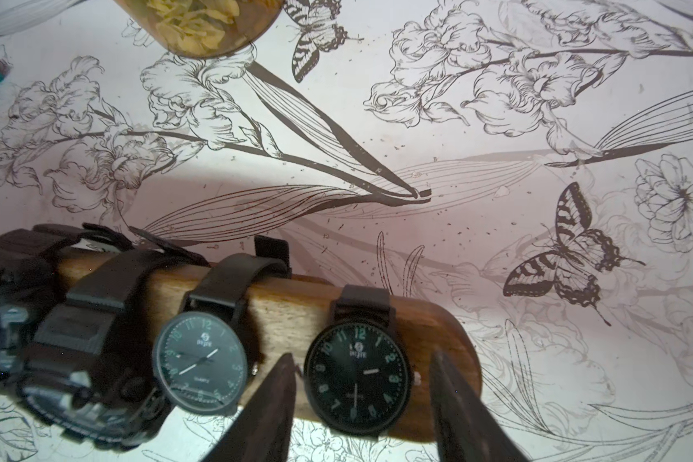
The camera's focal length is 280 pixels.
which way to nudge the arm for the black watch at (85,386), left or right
left
